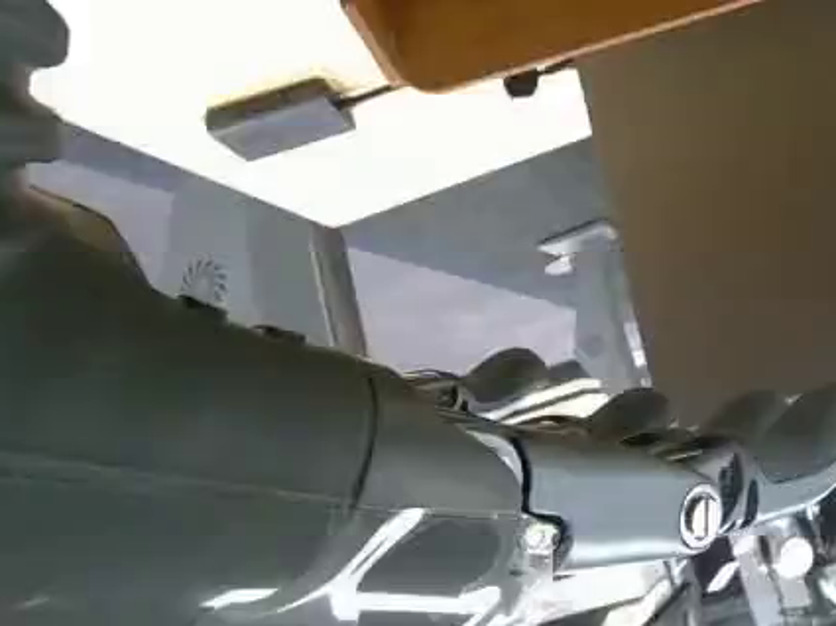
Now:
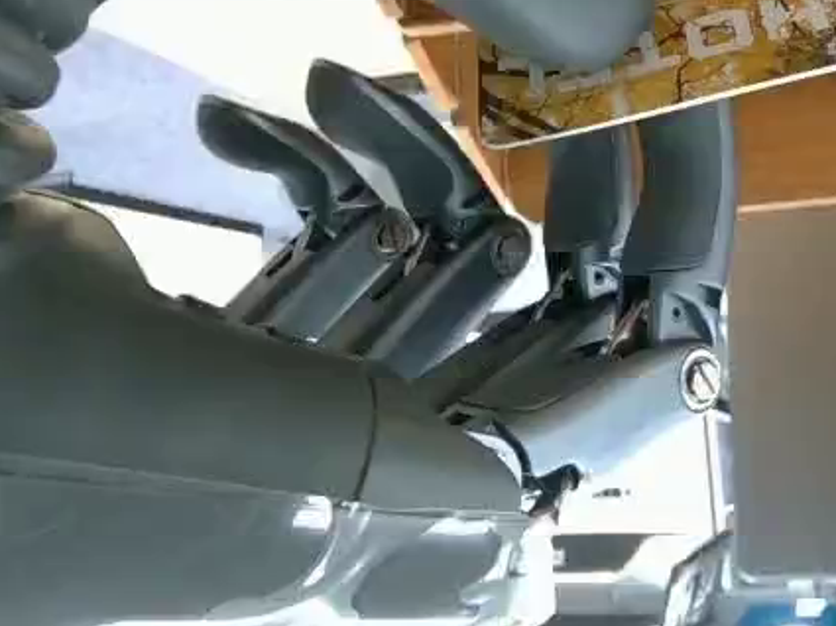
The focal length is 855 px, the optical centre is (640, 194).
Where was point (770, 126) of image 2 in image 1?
out of view
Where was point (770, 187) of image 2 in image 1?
[616, 26]
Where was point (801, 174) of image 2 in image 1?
[640, 10]
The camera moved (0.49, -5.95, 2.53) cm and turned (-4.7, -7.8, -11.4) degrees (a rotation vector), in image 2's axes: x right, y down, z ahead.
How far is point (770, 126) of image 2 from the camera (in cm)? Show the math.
Match in image 1: out of view, so can't triangulate
Depth ≈ 20.3 cm
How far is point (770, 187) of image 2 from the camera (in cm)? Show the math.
Match in image 1: (616, 26)
Lens distortion: small
With the camera's turn undone = (616, 26) rotated by (4.7, 7.8, 11.4) degrees = (775, -39)
Disparity in y = -39 - 187 = -226 px
Pixels from centre = -39 - 194 = -233 px
Depth = (focal length · move down - pixels from centre · move ahead) / disparity = (855 · (-5.95) - (-233) · 2.53) / (-226) = (-5087.25 - (-589.49)) / (-226) = -4497.76 / (-226) = 19.9 cm
